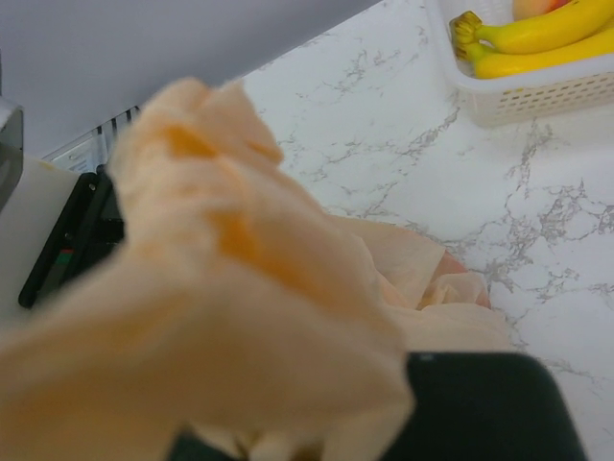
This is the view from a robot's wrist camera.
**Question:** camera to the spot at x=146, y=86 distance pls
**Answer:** 62.6cm.

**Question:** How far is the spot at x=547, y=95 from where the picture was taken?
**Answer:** 35.6cm.

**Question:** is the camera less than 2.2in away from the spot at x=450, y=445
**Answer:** Yep.

